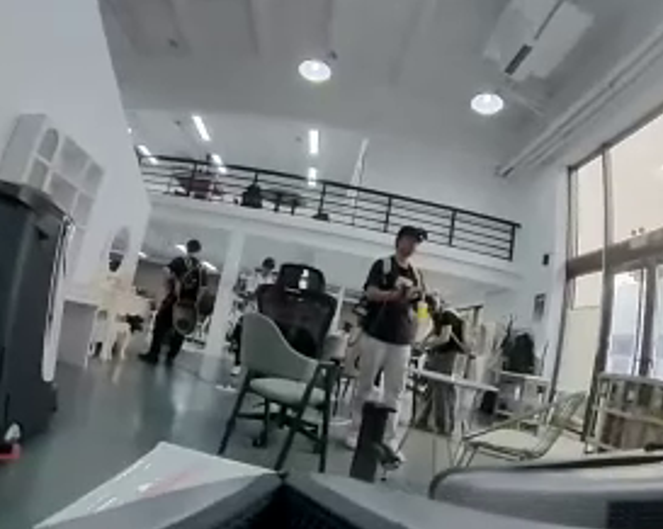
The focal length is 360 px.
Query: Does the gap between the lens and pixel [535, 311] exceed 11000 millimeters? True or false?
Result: False.
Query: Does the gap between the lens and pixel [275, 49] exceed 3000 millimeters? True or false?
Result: True.
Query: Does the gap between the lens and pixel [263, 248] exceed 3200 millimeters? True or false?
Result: True.
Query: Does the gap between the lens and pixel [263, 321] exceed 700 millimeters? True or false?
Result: True.
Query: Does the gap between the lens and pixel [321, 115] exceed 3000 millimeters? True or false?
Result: True.
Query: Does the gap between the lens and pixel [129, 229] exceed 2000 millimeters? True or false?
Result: True.
